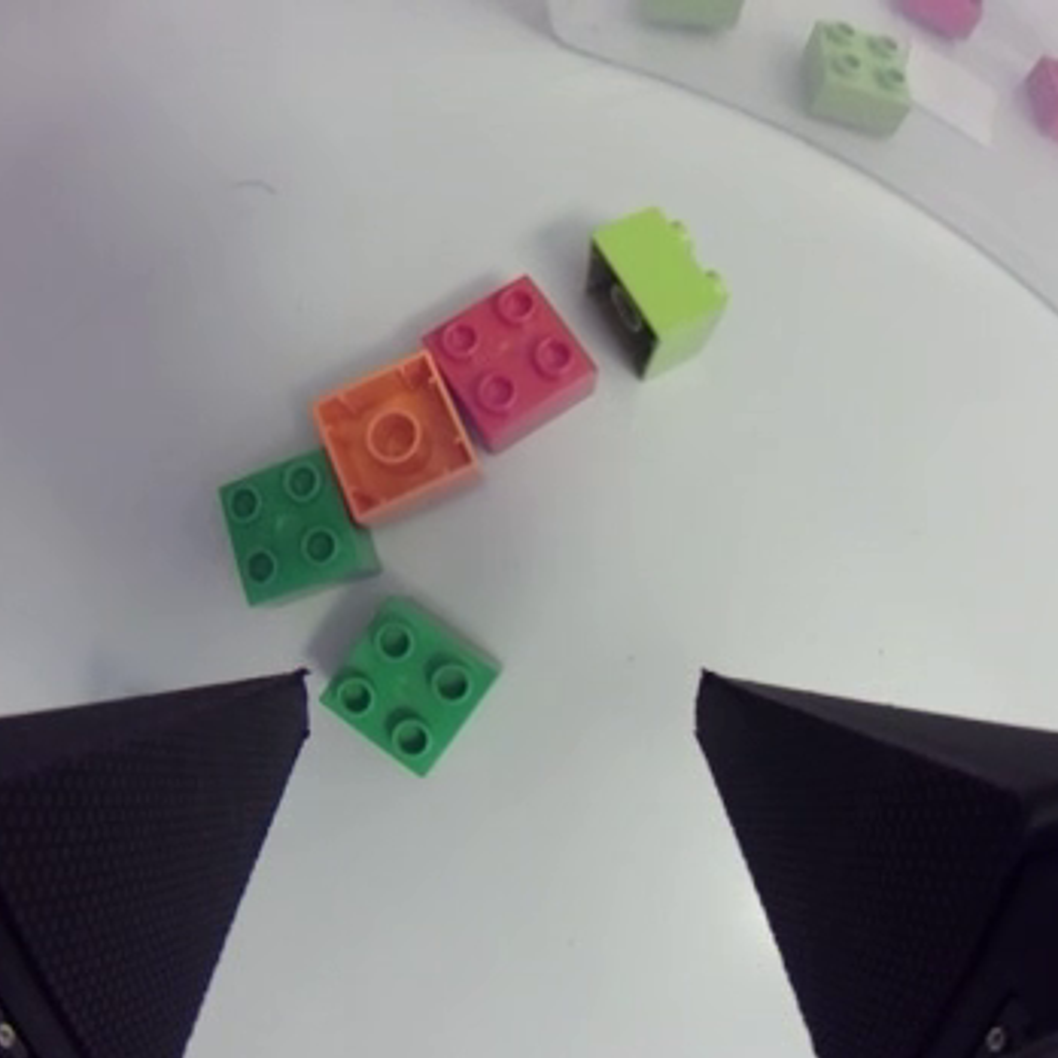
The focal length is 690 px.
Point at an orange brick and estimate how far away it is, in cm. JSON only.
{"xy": [393, 442], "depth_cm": 16.4}
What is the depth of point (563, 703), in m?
0.17
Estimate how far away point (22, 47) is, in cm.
22.0
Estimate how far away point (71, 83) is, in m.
0.21
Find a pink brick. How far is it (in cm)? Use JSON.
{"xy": [512, 363], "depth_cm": 16.3}
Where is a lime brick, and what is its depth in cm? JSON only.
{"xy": [658, 290], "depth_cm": 15.1}
